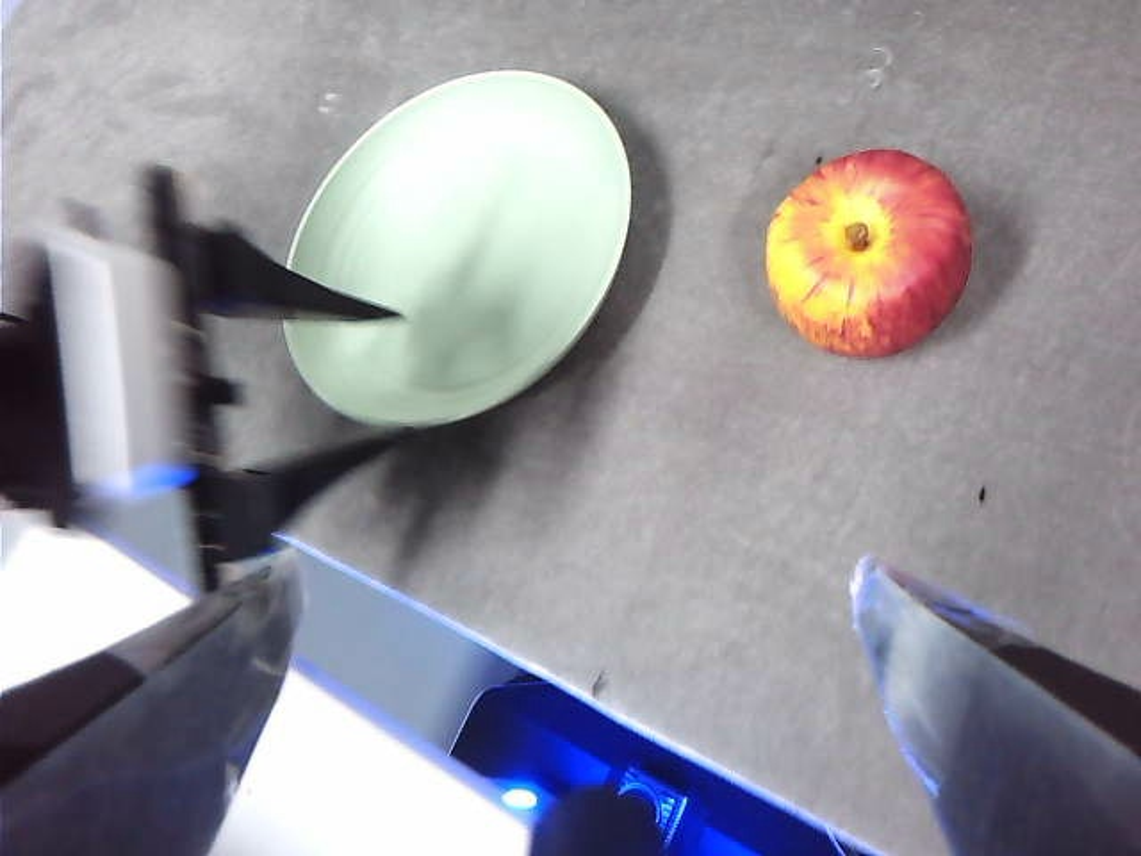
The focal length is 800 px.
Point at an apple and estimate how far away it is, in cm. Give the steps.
Location: (870, 252)
Edges: (868, 150), (868, 357)
Size in the image = 357 − 150 = 207 px
Real size ≈ 7.3 cm
Depth = focal length × real size ÷ size in the image = 800 × 7.3 ÷ 207 = 28.2 cm
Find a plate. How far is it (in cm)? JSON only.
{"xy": [482, 230], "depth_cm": 43.1}
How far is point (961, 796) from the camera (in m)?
0.105
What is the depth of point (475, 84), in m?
0.447
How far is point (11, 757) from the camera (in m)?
0.072
